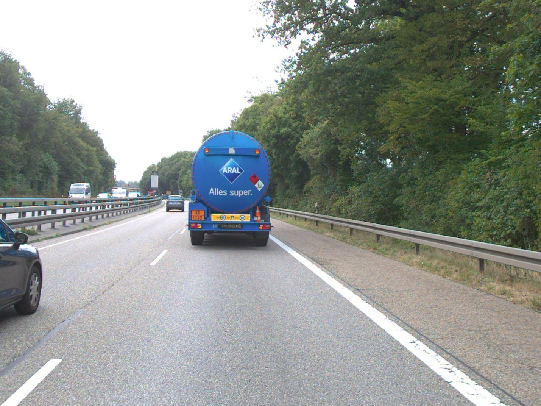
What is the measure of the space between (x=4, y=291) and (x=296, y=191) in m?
52.7

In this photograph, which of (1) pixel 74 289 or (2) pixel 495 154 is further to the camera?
(2) pixel 495 154

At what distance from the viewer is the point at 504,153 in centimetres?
1824

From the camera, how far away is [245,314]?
8.13m

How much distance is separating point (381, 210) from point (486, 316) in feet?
79.4

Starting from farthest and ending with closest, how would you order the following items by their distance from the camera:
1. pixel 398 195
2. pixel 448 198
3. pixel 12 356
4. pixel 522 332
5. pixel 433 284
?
pixel 398 195 → pixel 448 198 → pixel 433 284 → pixel 522 332 → pixel 12 356

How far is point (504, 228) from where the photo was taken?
647 inches

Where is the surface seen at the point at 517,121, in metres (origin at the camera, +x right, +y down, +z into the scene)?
(6.73, -2.14, 16.99)

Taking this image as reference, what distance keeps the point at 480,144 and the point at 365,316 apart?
14.9 metres

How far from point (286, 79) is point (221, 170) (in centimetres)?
1625

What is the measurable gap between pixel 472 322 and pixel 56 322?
16.9 feet

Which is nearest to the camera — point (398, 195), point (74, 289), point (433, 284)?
point (74, 289)

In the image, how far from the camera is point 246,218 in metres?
17.0

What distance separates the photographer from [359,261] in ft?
49.4

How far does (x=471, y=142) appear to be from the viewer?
69.4 ft

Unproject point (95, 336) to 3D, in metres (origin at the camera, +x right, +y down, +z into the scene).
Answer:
(-1.91, 1.38, 6.58)

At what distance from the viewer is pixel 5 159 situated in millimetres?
72927

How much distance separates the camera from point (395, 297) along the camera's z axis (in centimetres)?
982

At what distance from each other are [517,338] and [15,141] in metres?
76.8

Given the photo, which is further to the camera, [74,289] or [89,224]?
[89,224]

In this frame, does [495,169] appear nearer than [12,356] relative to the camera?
No

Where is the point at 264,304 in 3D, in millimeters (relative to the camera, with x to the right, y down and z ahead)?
(-83, 1395, 8856)

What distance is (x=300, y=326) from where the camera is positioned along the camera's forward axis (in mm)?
7378
